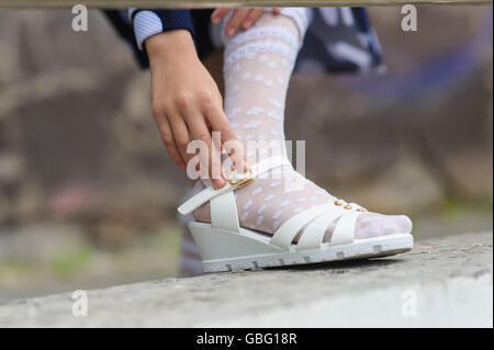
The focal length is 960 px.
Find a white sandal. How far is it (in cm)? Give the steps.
Pixel: (281, 245)
Opposite edges: (178, 210), (411, 243)
Span in pixels = √((411 - 178)² + (243 - 210)²) = 235 px
True span ≈ 22.0 cm
Depth = focal length × true span / span in pixels = 960 × 22.0 / 235 = 89.9 cm
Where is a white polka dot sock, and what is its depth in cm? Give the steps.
Pixel: (266, 124)
Opposite edges: (242, 32), (325, 238)
Span in pixels = √((325 - 242)² + (238 - 32)²) = 222 px
True span ≈ 22.5 cm
Depth = focal length × true span / span in pixels = 960 × 22.5 / 222 = 97.3 cm
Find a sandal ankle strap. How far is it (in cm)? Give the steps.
Pixel: (233, 183)
Opposite edges: (178, 211), (285, 157)
Span in pixels = √((285 - 178)² + (211 - 157)²) = 120 px
True span ≈ 11.7 cm
Depth = focal length × true span / span in pixels = 960 × 11.7 / 120 = 93.6 cm
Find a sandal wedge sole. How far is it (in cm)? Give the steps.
Pixel: (270, 257)
Opposite edges: (198, 246), (411, 248)
Span in pixels = √((411 - 198)² + (248 - 246)²) = 213 px
True span ≈ 20.3 cm
Depth = focal length × true span / span in pixels = 960 × 20.3 / 213 = 91.5 cm
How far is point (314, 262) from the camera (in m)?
0.88
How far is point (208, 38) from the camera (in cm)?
110.8
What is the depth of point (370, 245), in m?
0.84
